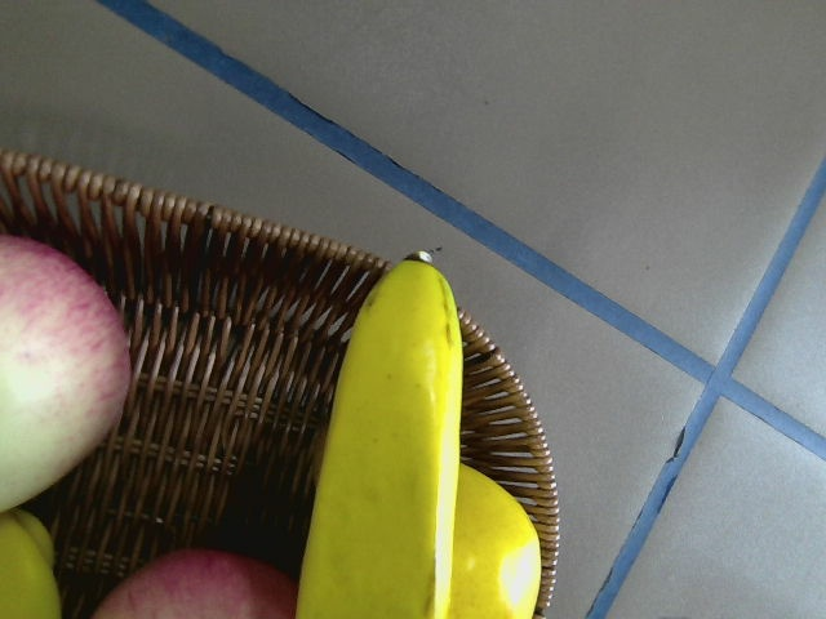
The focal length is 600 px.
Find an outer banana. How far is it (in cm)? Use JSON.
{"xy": [380, 544], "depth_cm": 14.9}
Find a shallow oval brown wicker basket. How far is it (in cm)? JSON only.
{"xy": [236, 303], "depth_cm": 21.4}
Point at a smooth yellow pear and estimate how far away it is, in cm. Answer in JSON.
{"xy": [497, 561], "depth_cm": 18.9}
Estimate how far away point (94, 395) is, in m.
0.161
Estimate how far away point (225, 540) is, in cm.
22.6
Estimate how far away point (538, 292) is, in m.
0.265
